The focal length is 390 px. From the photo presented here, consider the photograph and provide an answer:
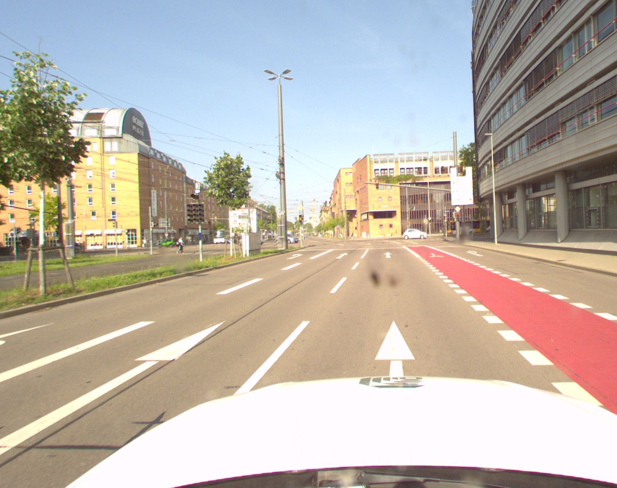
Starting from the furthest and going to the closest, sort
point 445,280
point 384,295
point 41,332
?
point 445,280 → point 384,295 → point 41,332

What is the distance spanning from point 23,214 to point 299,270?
92.9 meters

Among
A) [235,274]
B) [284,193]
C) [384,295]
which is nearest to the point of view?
[384,295]

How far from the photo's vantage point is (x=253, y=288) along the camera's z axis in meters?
11.1

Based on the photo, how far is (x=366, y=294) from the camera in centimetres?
918

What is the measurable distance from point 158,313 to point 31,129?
5.59m

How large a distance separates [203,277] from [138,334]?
314 inches

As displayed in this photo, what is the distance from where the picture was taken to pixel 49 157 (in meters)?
10.3

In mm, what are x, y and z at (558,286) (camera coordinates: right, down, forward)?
(6430, 1108, 8943)

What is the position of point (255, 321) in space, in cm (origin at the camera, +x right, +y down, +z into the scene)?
(-83, 130, 698)

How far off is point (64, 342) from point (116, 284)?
693 cm

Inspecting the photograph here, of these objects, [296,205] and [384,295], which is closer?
[384,295]

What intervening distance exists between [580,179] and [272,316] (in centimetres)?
1907

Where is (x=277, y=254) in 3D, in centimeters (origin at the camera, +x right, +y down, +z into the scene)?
(-174, 65, 2633)

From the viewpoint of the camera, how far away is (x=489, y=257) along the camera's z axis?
60.6 ft

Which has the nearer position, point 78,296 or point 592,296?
point 592,296

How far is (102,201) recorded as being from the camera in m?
88.1

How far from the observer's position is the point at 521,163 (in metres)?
22.9

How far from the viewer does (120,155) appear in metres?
87.5

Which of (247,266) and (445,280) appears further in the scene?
(247,266)

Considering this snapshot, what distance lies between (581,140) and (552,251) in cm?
573

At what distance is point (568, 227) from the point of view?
61.6 feet

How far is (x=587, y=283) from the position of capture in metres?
9.19
